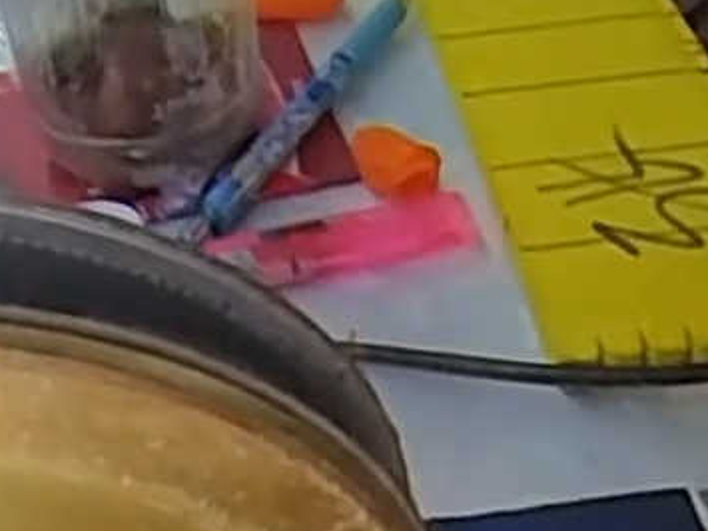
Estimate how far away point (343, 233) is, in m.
0.39
